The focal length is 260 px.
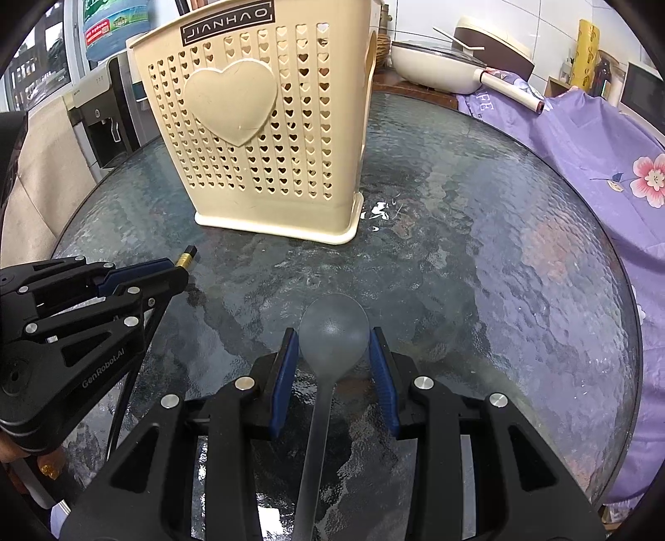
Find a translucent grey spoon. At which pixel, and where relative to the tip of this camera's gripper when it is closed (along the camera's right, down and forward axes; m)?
[332, 328], offset (-0.001, -0.005, 0.005)

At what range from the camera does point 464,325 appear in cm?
14.1

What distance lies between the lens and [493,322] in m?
0.141

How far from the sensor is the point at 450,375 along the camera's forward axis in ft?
0.401

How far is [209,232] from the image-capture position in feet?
0.624

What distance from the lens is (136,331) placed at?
8.1 cm

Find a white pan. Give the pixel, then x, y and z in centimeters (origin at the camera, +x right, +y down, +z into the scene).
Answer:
(437, 67), at (26.4, -51.0, 45.4)

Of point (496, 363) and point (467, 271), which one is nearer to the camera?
point (496, 363)

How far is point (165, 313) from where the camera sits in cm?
14.5

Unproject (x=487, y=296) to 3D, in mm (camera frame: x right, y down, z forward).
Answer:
(107, 18, 153)

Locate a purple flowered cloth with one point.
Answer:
(582,137)

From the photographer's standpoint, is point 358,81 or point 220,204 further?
point 220,204

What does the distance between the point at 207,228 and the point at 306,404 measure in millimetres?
156

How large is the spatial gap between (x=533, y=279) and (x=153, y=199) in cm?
38.0

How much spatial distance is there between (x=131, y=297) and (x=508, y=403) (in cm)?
16.0

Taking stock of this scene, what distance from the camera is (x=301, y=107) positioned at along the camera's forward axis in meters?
0.106

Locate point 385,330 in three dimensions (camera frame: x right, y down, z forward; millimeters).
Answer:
(30, 34, 141)

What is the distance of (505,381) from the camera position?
0.117 m

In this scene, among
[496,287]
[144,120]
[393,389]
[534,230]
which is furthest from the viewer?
[144,120]

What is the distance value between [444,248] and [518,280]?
0.223ft
